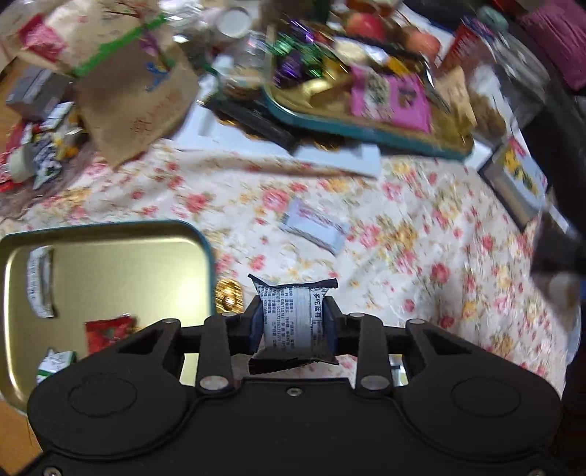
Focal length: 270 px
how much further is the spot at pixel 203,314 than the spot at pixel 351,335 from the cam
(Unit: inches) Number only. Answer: 5.1
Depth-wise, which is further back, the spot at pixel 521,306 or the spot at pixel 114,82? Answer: spot at pixel 521,306
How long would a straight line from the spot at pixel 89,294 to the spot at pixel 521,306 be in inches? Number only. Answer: 20.7
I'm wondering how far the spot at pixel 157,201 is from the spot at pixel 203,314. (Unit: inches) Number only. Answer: 5.0
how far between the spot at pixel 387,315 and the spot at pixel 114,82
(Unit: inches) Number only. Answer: 14.4
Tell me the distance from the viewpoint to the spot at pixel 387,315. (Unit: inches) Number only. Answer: 9.8
